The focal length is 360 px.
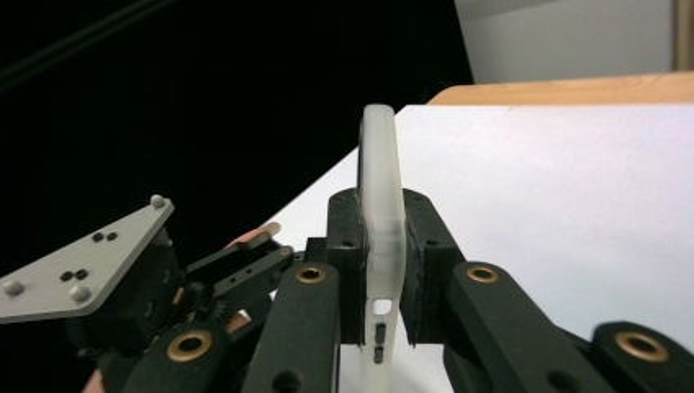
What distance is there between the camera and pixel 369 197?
9.1 cm

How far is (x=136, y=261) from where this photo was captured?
174mm

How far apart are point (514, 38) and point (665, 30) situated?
0.472m

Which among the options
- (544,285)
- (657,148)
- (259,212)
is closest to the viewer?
(544,285)

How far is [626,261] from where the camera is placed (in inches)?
9.17

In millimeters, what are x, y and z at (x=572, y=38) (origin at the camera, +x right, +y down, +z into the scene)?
(824, -574, 1286)

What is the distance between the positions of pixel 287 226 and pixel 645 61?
1.393 meters

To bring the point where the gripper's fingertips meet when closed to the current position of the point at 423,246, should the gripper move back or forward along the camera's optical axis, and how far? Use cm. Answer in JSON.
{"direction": "back", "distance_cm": 3.6}

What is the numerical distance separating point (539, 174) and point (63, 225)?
103.2 centimetres

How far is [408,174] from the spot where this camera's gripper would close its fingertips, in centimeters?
33.7

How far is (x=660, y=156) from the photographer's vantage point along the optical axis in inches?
11.22

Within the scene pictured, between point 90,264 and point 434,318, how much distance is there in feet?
0.499

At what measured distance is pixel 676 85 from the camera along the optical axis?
369mm

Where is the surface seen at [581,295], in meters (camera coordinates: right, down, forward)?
(0.153, 0.065, 0.229)

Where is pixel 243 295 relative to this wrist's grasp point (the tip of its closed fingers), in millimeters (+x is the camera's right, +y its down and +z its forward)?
(-67, 50, 87)

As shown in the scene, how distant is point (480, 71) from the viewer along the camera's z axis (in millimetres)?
1667

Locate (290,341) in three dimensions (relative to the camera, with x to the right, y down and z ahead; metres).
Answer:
(-0.008, 0.022, 0.053)

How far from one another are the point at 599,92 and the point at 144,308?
0.505 metres

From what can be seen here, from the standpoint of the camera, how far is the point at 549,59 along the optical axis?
1.400m

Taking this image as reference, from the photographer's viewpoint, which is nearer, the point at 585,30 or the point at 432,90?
the point at 585,30

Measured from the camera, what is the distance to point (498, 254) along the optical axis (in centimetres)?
28.5

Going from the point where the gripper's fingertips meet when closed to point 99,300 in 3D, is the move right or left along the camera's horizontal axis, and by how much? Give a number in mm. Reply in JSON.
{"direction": "left", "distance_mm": 108}

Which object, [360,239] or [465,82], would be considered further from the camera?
[465,82]

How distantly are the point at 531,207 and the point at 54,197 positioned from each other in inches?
39.86

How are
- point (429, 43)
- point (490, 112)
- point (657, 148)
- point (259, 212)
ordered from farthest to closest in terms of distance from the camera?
point (429, 43)
point (259, 212)
point (490, 112)
point (657, 148)

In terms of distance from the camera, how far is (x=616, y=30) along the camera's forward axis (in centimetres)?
117.9

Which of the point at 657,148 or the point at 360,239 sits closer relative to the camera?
the point at 360,239
